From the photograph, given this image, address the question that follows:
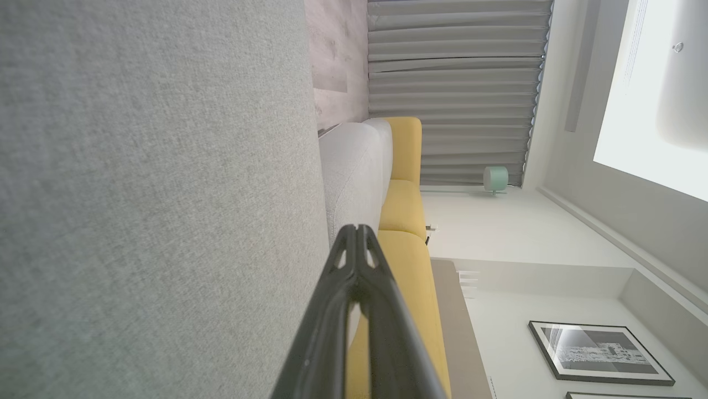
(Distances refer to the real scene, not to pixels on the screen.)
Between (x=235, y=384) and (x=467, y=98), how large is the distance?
3719 mm

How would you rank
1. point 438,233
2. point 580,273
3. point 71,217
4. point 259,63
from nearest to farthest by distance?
point 71,217 < point 259,63 < point 580,273 < point 438,233

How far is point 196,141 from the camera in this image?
14.0 cm

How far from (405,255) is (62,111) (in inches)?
58.87

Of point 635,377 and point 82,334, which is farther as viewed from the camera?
point 635,377

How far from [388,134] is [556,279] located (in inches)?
66.81

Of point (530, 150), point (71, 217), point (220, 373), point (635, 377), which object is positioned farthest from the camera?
point (530, 150)

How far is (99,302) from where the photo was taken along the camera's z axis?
9.7cm

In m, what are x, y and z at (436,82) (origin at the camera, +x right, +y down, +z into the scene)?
(0.994, -1.563, 3.255)

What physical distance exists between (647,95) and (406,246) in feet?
7.553

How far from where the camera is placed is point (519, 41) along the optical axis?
2955 millimetres

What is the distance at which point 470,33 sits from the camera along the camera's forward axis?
118.40 inches

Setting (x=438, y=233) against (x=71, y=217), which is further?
(x=438, y=233)

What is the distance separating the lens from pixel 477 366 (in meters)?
1.176

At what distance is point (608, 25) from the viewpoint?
2.350 metres

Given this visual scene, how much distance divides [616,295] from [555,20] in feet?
9.207

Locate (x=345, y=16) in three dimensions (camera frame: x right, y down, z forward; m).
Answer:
(-0.063, -1.487, 2.037)

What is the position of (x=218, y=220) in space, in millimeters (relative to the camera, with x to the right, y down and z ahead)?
(-80, 5, 157)

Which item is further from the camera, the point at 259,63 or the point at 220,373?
the point at 259,63

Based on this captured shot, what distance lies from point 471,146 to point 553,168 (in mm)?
988

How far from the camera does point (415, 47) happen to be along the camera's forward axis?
10.343 feet

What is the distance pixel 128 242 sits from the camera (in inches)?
4.22

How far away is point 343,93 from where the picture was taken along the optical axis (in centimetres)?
205.2
